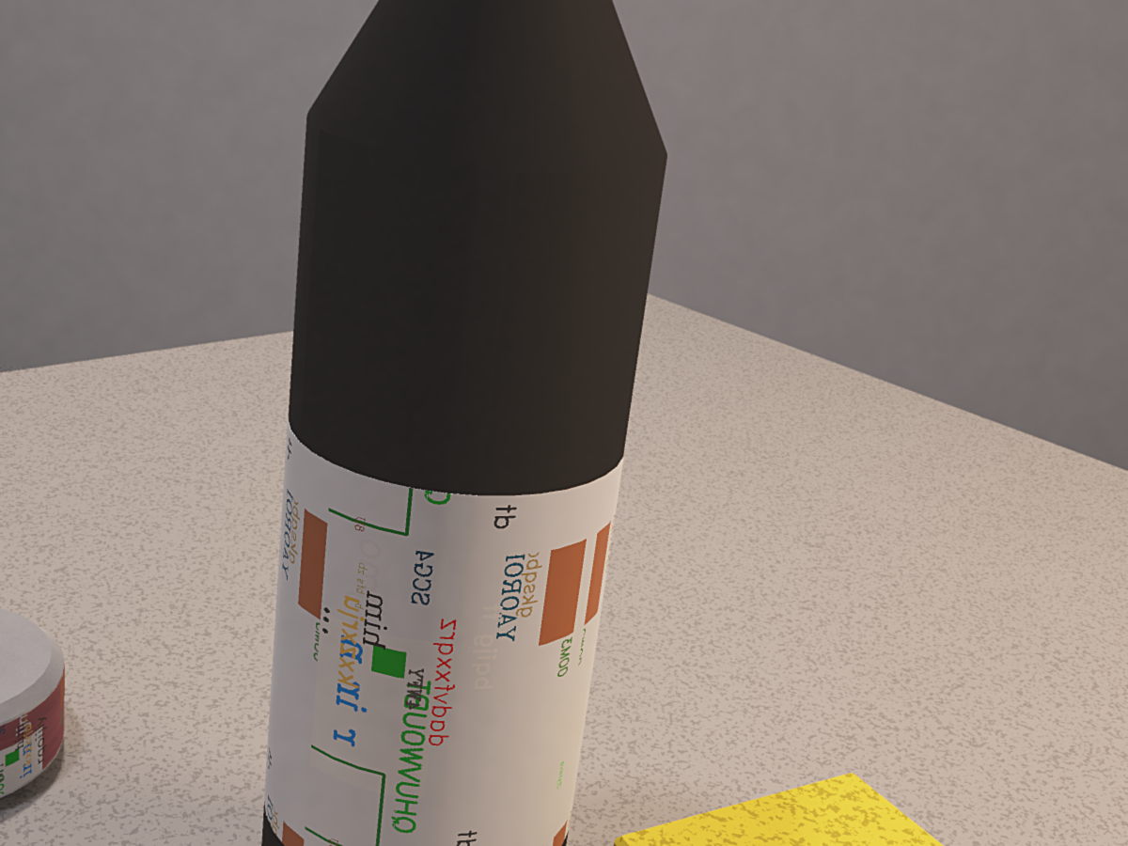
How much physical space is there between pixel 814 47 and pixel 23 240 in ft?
5.125

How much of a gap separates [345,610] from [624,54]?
0.150 meters

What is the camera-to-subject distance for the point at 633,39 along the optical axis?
277.8 centimetres

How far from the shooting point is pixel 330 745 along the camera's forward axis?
14.88 inches

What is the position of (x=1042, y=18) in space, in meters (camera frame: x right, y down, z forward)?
(0.902, -0.762, 2.790)

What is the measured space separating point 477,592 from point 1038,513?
533mm

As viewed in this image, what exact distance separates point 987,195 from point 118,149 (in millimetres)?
1681

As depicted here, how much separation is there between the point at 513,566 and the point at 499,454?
30 mm

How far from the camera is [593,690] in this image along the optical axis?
575 millimetres

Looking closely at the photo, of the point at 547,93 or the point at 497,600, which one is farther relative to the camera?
the point at 497,600

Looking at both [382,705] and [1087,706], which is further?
[1087,706]

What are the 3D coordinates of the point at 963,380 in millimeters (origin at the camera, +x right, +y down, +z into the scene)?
(821, -88, 3039)

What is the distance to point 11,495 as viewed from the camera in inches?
26.53

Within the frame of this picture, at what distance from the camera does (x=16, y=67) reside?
2.756 meters

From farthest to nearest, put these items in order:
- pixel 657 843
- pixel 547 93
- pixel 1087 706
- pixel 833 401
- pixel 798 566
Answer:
pixel 833 401 > pixel 798 566 > pixel 1087 706 > pixel 657 843 > pixel 547 93

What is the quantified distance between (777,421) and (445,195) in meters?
0.601

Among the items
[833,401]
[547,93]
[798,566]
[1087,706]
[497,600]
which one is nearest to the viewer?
[547,93]

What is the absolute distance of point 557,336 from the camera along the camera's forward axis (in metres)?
0.340

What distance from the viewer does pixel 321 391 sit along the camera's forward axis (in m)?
0.354

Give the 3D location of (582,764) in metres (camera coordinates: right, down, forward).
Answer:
(0.007, 0.121, 0.526)

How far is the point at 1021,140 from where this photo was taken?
2.869 m

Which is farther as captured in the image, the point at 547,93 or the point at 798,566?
the point at 798,566

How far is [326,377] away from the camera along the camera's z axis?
13.82 inches
